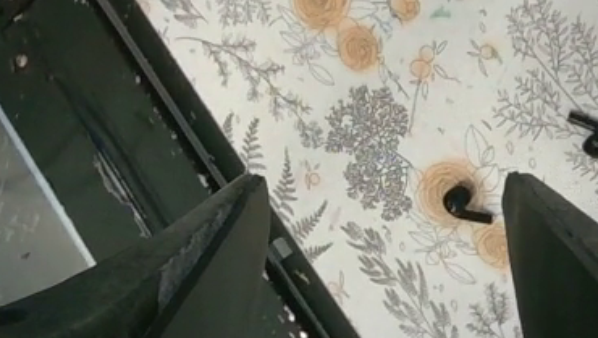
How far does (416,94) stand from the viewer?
0.419 m

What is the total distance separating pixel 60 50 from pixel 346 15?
23.4 centimetres

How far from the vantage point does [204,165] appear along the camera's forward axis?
505 mm

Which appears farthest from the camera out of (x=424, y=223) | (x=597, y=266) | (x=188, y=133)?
(x=188, y=133)

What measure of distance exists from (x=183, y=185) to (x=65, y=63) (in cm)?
13.3

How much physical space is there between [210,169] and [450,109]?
180 millimetres

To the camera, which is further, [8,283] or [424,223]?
[8,283]

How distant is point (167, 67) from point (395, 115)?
17.6 cm

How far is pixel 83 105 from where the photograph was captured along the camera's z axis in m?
0.540

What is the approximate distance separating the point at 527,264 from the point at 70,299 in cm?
7.6

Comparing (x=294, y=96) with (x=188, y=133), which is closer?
(x=294, y=96)

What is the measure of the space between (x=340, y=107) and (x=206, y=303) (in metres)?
0.346

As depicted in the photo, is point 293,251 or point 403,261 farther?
point 293,251

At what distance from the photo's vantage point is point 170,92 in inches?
20.03

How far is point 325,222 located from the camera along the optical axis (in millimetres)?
462

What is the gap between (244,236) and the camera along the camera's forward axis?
0.129 metres

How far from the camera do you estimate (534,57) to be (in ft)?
1.251

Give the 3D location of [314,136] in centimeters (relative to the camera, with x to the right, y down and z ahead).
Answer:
(1.1, -2.2, 45.6)

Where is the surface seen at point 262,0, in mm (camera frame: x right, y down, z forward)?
(-23, -111, 458)

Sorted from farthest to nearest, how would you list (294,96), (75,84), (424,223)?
(75,84), (294,96), (424,223)

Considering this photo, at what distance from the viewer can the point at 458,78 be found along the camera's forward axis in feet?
1.327

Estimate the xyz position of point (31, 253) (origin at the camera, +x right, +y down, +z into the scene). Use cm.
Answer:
(-20.8, 6.4, 58.9)

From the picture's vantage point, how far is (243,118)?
0.479 meters
